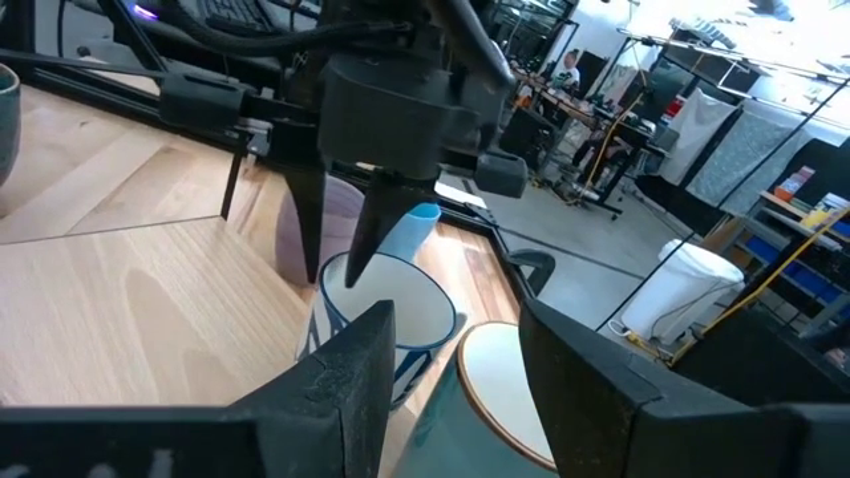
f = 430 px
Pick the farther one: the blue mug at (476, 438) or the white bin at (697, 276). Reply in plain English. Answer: Comparing how far the blue mug at (476, 438) and the white bin at (697, 276) are from the camera, the farther is the white bin.
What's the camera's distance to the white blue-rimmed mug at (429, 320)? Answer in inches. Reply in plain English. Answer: From the viewpoint of this photo, the white blue-rimmed mug at (429, 320) is 10.7 in away.
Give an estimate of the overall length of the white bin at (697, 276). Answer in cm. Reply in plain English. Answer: Based on the photo, the length of the white bin at (697, 276) is estimated at 64.8 cm.
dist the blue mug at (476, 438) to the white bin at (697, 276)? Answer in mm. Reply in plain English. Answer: Straight-line distance, the blue mug at (476, 438) to the white bin at (697, 276): 2660 mm.
